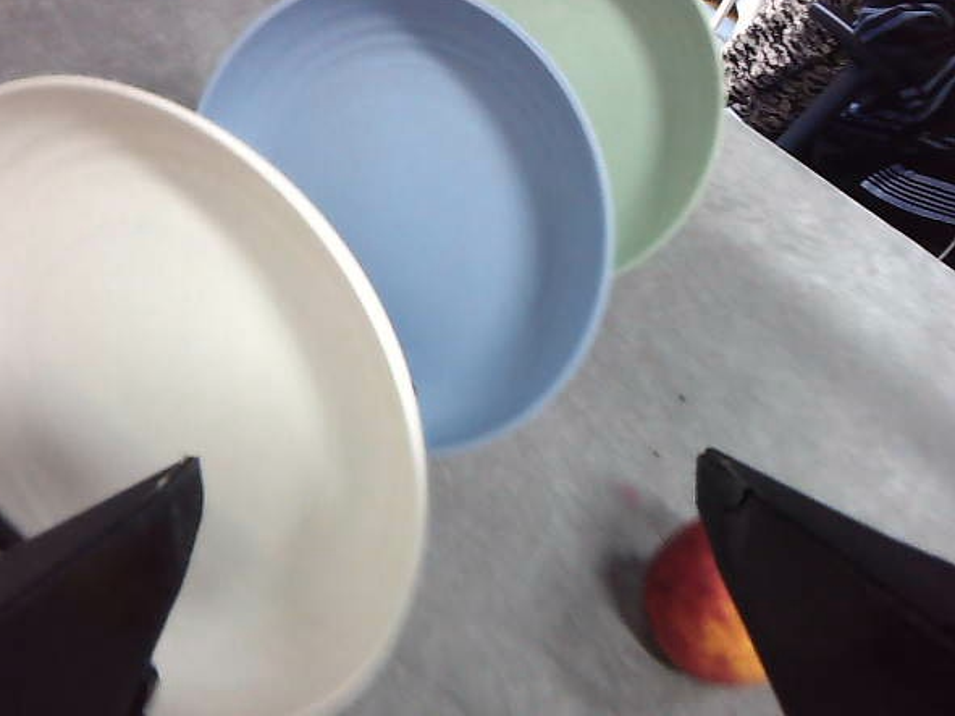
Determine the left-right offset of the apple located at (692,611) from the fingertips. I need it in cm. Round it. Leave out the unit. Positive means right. 11
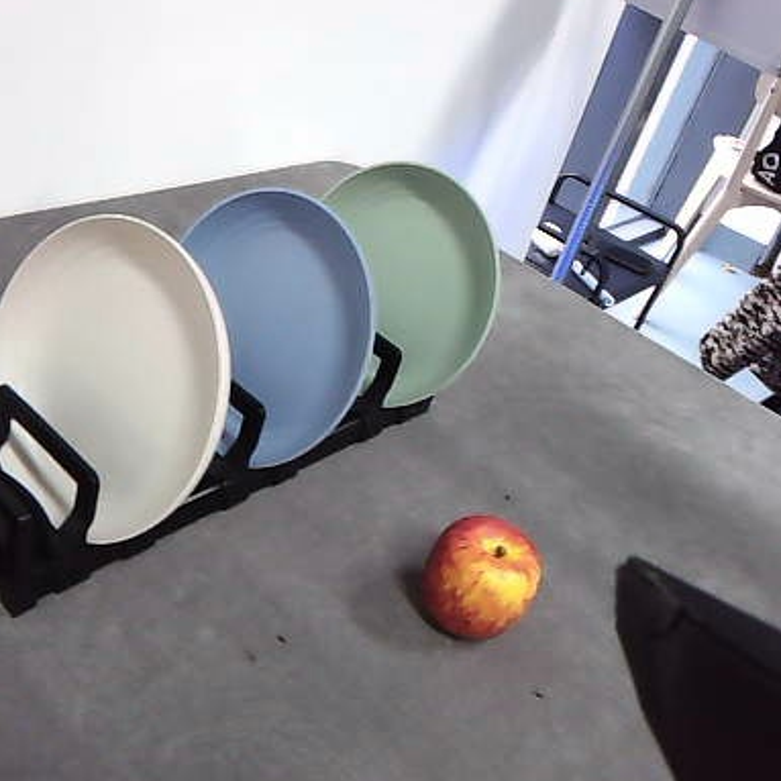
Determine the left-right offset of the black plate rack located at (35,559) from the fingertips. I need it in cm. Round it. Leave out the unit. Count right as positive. -16
